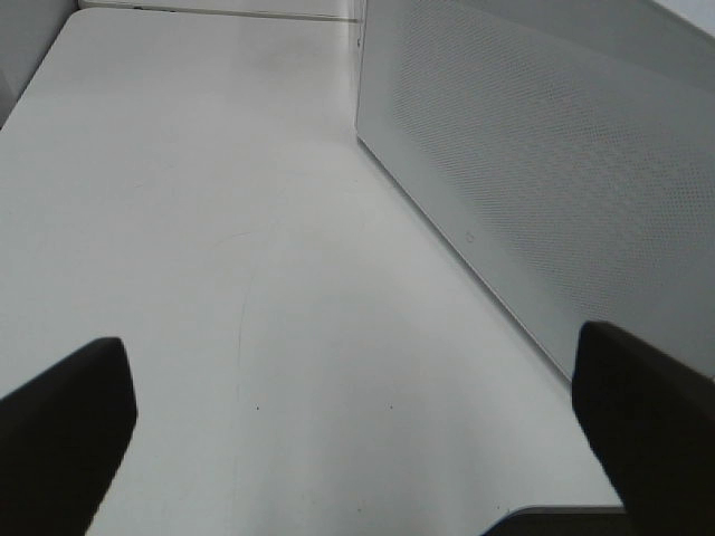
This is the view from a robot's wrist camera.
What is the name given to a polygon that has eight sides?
An octagon
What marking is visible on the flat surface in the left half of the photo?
A thin, faint curved line runs along the surface.
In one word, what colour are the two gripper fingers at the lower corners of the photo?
Black
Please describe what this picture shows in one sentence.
The picture shows a mostly empty pale surface with a dotted grey-white panel rising on the right and two dark gripper fingers at the lower edges.
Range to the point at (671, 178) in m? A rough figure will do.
0.27 m.
